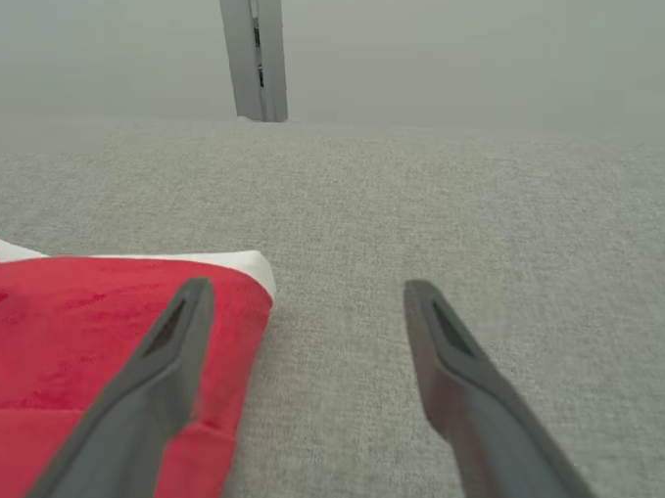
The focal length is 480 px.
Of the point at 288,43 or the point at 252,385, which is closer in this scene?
the point at 252,385

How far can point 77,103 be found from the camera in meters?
0.685

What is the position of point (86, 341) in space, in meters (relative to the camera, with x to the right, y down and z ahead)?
(-0.075, 0.029, 0.142)

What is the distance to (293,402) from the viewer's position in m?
0.172

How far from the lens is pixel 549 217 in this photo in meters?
0.261

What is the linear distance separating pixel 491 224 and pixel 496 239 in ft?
0.040

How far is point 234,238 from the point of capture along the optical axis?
0.242m

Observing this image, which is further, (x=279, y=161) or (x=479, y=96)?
(x=479, y=96)

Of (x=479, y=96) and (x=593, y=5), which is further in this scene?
(x=479, y=96)

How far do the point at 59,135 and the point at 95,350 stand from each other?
0.909 ft

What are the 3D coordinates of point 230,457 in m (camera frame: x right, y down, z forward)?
(-0.032, 0.066, 0.149)

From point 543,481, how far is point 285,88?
0.636 m

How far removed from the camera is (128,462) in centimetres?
6.4

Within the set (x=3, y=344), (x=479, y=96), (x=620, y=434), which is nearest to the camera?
(x=3, y=344)

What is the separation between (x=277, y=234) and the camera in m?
0.245

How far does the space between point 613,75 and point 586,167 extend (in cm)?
36.0

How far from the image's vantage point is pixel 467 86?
0.616 metres

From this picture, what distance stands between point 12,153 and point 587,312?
369mm

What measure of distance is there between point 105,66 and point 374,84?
372 mm

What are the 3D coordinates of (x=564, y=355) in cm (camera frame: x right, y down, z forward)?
(8.8, 4.1, 19.1)

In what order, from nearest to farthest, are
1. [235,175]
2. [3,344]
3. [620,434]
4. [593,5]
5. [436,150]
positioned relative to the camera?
[3,344], [620,434], [235,175], [436,150], [593,5]

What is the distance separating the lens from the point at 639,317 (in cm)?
20.7

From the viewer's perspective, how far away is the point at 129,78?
65.5cm
